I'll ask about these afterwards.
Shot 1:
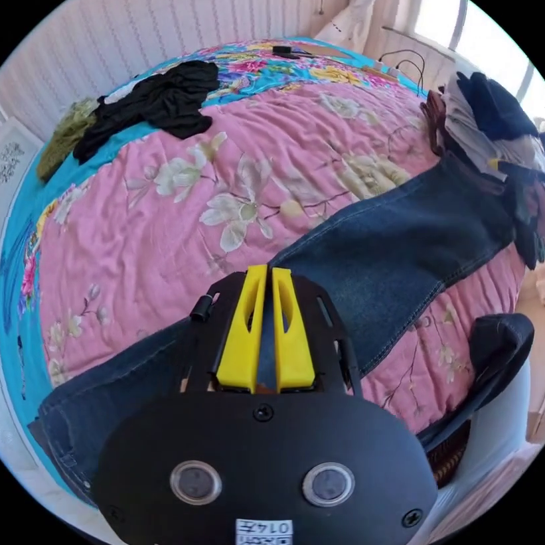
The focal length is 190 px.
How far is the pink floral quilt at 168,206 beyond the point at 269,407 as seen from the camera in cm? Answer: 25.5 cm
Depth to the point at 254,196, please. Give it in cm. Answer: 32.2 cm
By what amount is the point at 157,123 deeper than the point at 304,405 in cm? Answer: 33.1 cm
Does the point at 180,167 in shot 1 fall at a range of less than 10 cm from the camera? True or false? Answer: false
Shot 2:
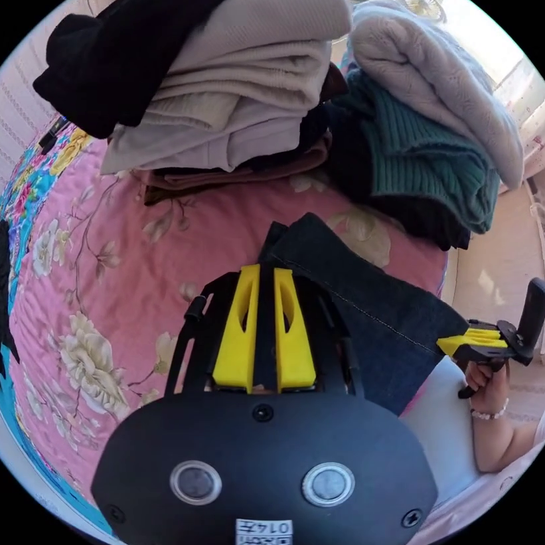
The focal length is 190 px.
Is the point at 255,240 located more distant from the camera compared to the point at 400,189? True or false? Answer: true
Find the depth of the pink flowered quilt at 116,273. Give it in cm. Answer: 25.1 cm
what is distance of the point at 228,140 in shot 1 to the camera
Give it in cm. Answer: 34.2 cm
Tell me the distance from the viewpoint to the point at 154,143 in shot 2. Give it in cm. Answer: 16.7 cm
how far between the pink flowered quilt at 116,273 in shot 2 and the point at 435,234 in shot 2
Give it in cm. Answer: 54.2 cm
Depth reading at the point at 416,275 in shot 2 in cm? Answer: 26.9 cm
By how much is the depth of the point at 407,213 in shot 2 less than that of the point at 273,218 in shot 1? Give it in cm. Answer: 7.7 cm
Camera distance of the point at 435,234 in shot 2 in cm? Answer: 23.9 cm
